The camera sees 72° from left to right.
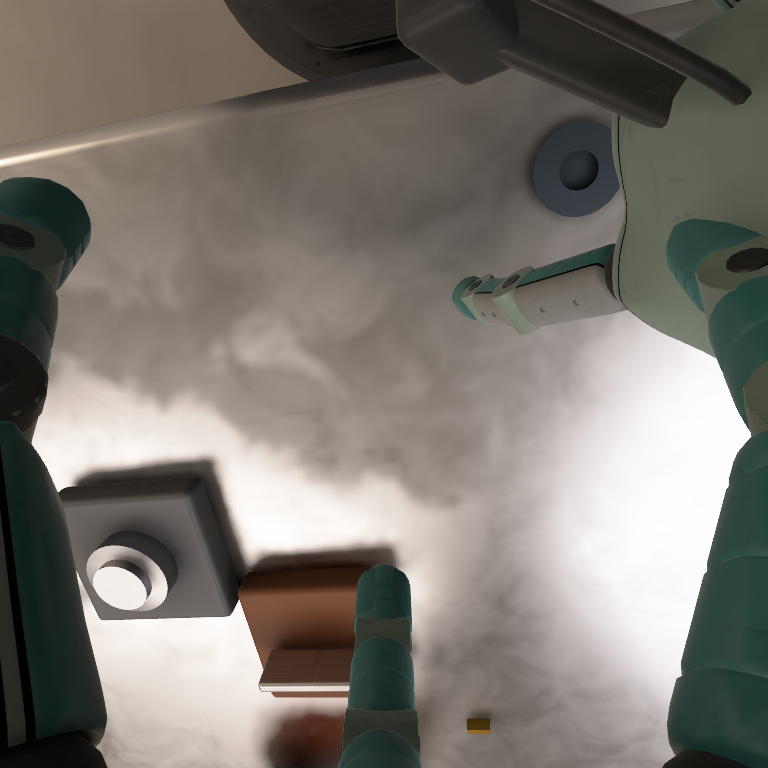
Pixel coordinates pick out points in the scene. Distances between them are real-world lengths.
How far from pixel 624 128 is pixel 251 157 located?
0.268m

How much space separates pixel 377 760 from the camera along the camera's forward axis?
11.0 cm

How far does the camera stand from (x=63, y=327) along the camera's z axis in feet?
1.299

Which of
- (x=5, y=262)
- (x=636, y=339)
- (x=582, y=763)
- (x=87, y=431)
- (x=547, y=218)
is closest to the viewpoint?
(x=5, y=262)

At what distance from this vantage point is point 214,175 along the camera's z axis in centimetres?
34.0

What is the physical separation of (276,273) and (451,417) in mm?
160

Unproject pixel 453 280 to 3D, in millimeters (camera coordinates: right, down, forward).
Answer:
(46, -68, 348)

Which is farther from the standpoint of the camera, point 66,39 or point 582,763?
point 66,39

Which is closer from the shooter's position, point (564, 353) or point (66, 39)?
point (564, 353)

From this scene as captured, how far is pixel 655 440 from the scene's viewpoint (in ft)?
1.231

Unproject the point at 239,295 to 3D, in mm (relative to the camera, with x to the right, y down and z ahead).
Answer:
(-101, -62, 370)

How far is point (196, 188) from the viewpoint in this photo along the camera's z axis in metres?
0.344

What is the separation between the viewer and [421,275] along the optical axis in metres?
0.349

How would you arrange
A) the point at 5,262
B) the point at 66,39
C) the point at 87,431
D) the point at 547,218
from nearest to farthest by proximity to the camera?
the point at 5,262, the point at 547,218, the point at 87,431, the point at 66,39

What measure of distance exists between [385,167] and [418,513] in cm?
25.7

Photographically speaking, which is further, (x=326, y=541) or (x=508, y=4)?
(x=326, y=541)

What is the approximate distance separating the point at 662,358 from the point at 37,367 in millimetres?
363

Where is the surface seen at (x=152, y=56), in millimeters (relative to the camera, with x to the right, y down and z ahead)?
(-474, -671, 1088)

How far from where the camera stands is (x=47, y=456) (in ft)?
1.463

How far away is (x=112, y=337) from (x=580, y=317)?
350 millimetres

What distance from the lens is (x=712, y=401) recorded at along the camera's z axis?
1.178 ft

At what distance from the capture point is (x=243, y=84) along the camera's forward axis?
1.089 meters

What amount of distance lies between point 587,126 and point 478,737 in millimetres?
538
